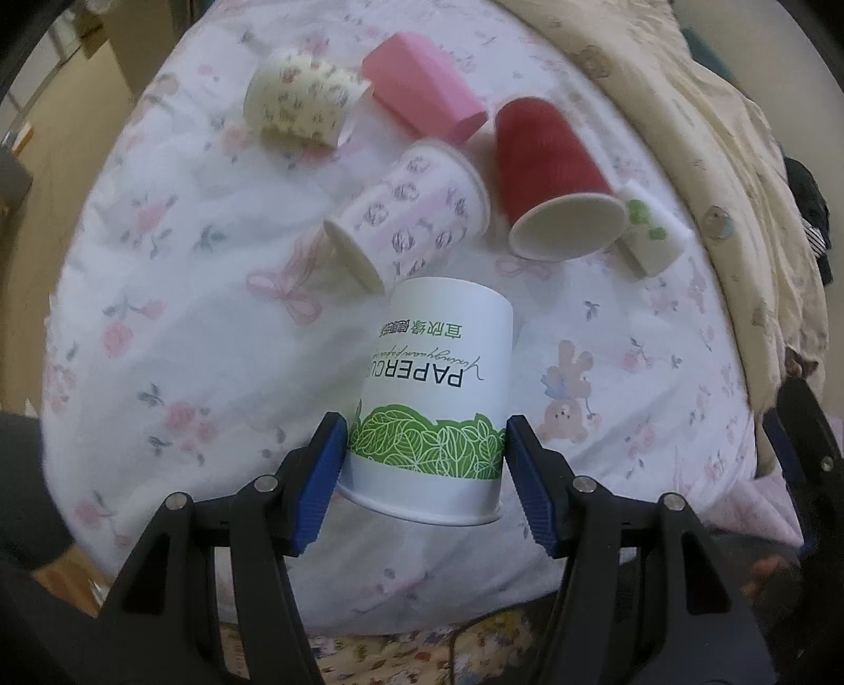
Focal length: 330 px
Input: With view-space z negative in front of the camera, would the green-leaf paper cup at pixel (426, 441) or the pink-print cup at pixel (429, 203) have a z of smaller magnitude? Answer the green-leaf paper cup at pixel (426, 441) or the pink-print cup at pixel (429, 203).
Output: the green-leaf paper cup
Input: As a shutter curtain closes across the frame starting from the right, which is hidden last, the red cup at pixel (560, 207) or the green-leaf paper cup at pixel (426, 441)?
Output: the green-leaf paper cup
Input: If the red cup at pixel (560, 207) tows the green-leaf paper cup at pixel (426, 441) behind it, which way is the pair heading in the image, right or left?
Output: right
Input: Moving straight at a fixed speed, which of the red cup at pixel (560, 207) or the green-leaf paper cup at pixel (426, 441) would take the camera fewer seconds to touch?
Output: the green-leaf paper cup
